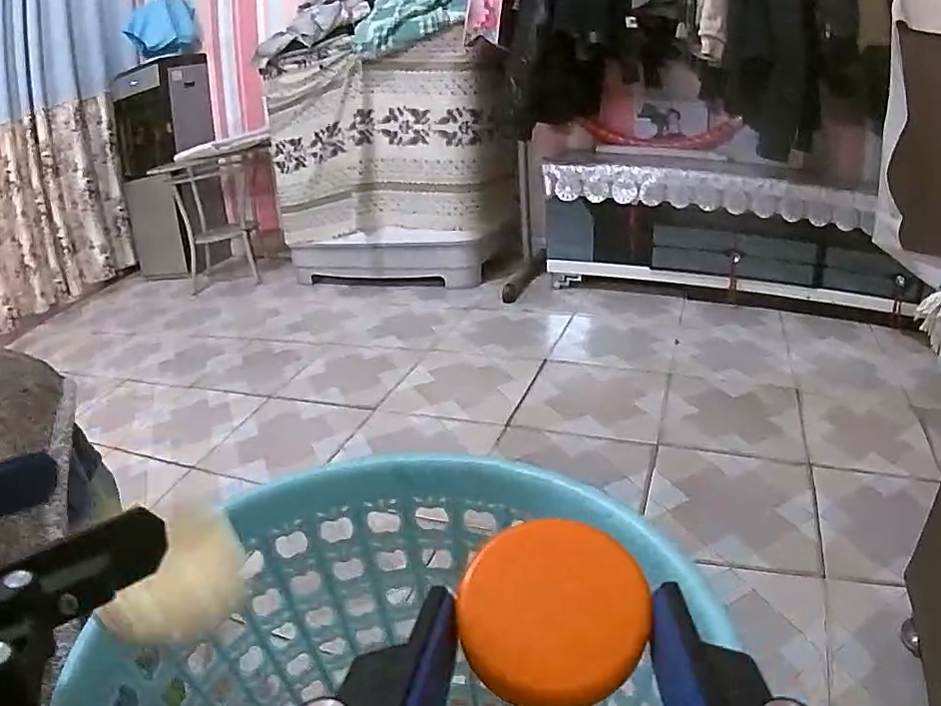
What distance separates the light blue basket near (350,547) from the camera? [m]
0.281 meters
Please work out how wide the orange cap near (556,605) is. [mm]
37 millimeters
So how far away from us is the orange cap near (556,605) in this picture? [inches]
4.6 inches
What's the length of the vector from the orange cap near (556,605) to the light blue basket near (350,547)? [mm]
193 millimeters
